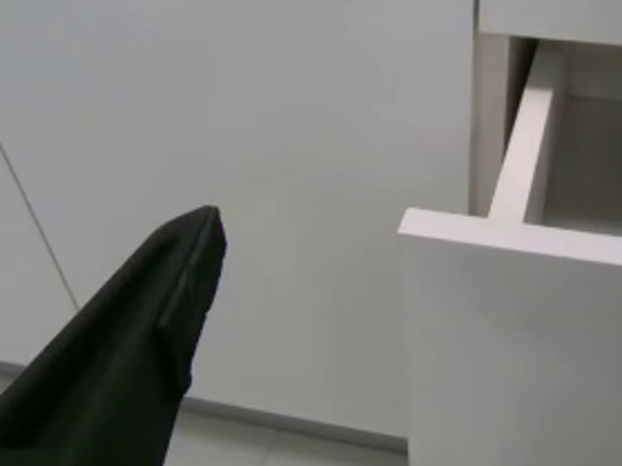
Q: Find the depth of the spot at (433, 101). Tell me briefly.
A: That's 47.2 cm.
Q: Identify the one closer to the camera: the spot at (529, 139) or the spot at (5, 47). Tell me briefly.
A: The spot at (529, 139), by the look of it.
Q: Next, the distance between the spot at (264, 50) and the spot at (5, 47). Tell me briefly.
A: Roughly 20.1 cm.
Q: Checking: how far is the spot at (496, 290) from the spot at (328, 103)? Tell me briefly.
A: They're about 23.7 cm apart.
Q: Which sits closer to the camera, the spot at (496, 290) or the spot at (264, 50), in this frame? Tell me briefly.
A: Closer: the spot at (496, 290)
